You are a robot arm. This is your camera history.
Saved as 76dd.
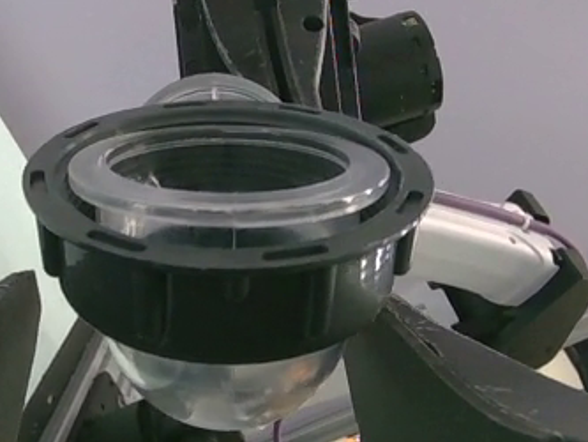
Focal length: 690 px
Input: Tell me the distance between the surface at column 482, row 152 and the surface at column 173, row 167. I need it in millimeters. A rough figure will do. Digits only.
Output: 780
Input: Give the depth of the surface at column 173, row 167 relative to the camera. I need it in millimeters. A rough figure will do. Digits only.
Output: 138
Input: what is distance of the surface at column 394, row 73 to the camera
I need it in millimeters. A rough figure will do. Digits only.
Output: 340
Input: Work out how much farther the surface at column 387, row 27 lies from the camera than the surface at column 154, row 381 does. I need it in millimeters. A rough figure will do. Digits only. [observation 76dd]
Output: 234
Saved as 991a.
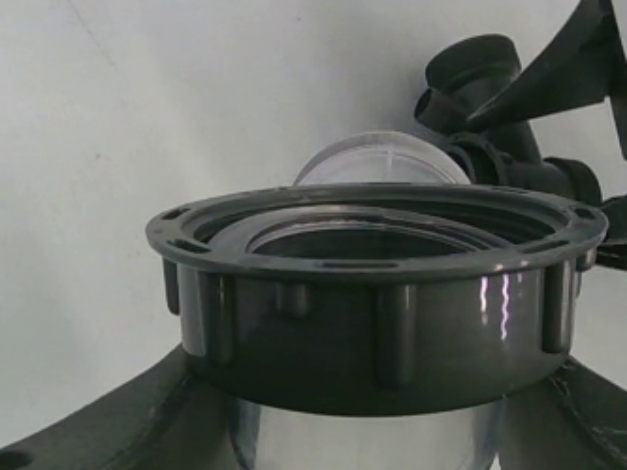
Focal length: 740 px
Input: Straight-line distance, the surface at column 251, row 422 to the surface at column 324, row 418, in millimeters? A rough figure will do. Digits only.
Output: 13
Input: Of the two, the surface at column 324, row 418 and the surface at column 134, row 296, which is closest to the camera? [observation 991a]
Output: surface at column 324, row 418
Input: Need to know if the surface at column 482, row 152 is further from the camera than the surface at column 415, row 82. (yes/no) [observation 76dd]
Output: Yes.
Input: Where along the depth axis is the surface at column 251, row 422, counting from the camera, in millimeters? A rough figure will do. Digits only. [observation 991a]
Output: 115
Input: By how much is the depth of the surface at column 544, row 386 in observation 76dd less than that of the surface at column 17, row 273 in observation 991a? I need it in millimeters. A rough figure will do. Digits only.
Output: 241
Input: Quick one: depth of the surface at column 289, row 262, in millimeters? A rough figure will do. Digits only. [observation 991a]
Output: 98
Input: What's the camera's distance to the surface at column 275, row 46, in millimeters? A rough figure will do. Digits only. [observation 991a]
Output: 430
